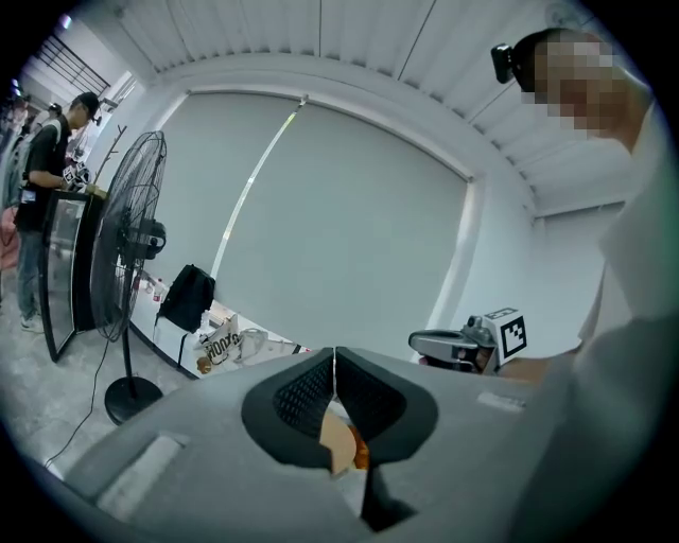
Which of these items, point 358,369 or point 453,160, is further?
point 453,160

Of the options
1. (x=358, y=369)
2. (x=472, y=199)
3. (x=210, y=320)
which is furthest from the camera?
(x=472, y=199)

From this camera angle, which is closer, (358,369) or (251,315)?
(358,369)

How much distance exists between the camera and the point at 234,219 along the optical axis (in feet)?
3.66

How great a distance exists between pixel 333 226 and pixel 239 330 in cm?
105.4

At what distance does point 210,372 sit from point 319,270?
40.82 inches

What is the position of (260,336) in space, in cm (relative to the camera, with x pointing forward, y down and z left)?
(100.1, 47.2, 53.9)

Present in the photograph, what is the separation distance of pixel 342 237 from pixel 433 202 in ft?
2.85

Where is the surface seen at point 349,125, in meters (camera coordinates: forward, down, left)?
(1.169, -1.306, -0.103)

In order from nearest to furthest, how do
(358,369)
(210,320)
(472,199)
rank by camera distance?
(358,369), (210,320), (472,199)

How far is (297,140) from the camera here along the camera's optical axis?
114.0cm

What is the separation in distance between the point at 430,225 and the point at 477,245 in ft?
1.37

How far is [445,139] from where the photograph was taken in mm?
1031

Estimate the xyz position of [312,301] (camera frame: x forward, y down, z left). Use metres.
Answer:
(1.149, 0.241, 0.188)

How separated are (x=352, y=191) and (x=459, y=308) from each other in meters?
1.20

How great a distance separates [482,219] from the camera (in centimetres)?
101.9

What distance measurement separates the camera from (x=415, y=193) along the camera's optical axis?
1201 mm

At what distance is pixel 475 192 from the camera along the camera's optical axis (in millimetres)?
1147

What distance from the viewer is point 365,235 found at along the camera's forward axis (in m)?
1.17

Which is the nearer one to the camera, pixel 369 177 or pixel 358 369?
pixel 358 369

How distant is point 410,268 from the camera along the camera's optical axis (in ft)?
3.90

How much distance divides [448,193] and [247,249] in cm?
179.2

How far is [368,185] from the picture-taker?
1175 mm
